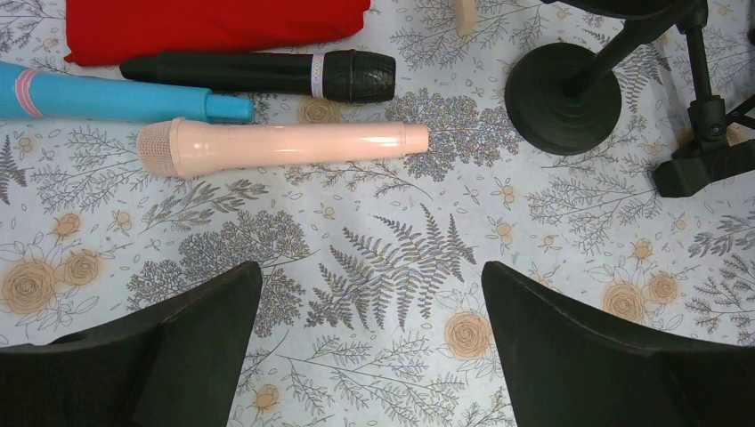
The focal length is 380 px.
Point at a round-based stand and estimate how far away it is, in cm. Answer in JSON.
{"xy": [564, 124], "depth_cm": 34.6}
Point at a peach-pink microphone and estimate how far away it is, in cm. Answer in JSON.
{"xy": [187, 149], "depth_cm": 29.1}
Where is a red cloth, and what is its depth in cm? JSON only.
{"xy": [118, 30], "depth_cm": 32.2}
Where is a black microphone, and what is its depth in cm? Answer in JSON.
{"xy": [347, 76], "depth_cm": 31.4}
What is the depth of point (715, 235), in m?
0.357
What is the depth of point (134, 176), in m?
0.328
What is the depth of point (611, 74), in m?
0.359
